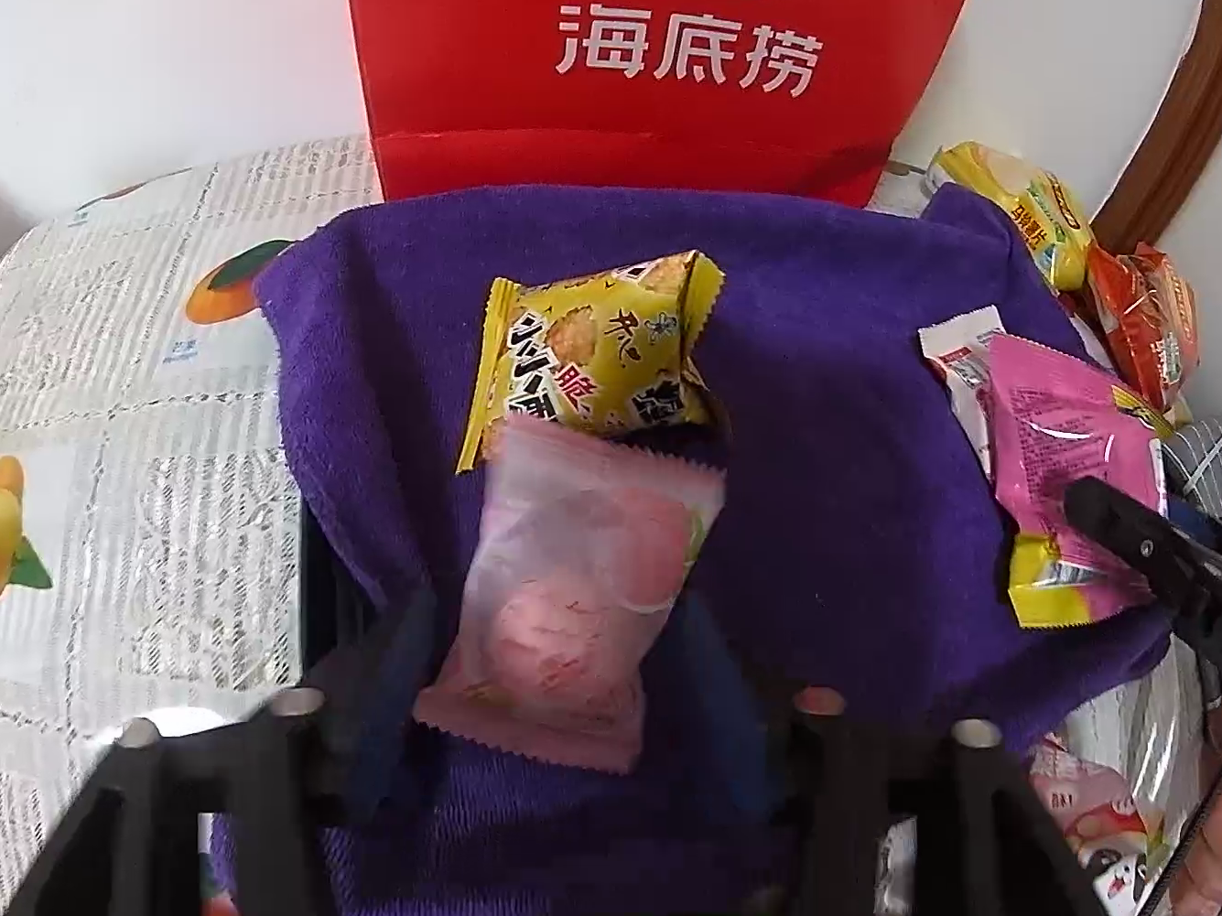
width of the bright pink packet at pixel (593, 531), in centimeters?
4.2 cm.

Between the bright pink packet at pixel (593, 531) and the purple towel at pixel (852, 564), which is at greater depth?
The purple towel.

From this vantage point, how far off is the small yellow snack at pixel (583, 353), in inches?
5.5 in.

